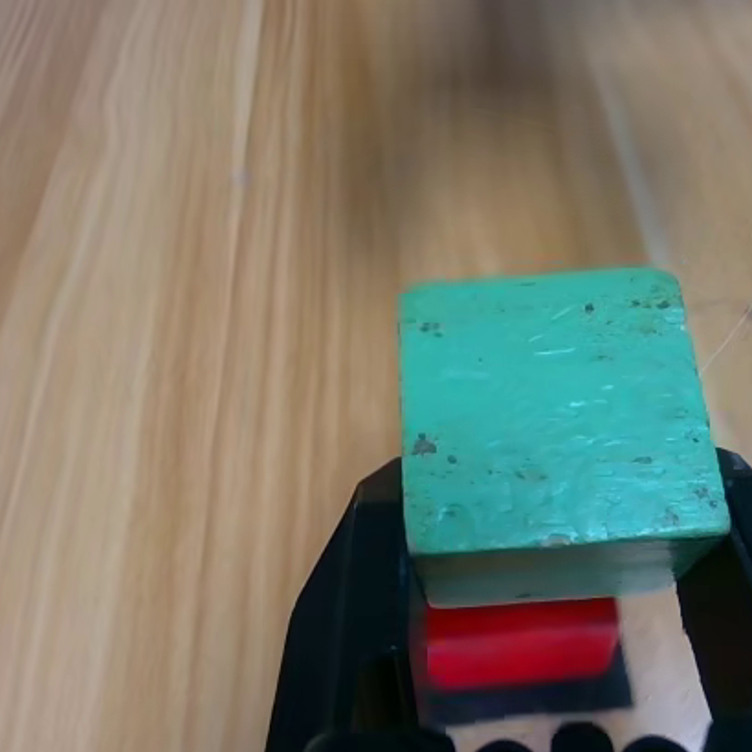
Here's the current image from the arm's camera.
Input: How wide is the green block at (562, 477) where the fingers would close on it?
A. 3.8 cm B. 2.5 cm
Output: A.
Input: Which of the green block at (562, 477) and the red block at (532, 642) is at the greater distance from the camera?
A. the red block B. the green block
Output: A.
Input: Using depth, how far is the red block at (532, 642) from the green block at (562, 477)?
A. 11.1 cm B. 5.9 cm
Output: B.
